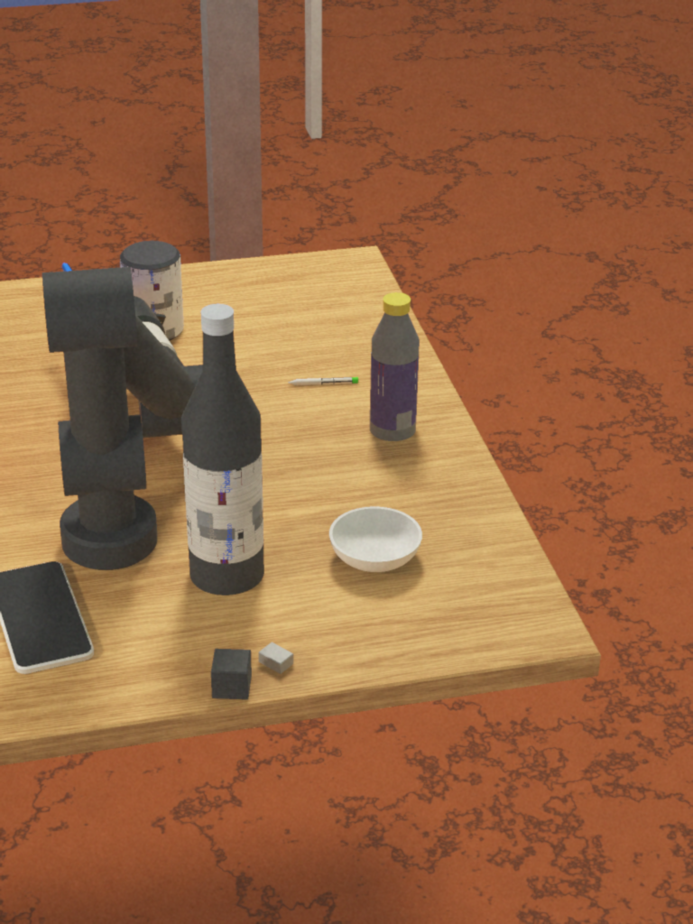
**What's the z-distance of the bottle seen at x=223, y=467 from the camera? [m]**
1.56m

**Find the distance between the bowl seen at x=375, y=538 and the camera. [m]**
1.72m

**Point x=35, y=598 — depth? [m]**
1.62m

**Estimate the distance that separates the bowl seen at x=375, y=538 and the block seen at x=276, y=658. [m]**
0.22m

**How far into the scene is the can seen at x=157, y=281, counting from the camera? [m]**
2.01m

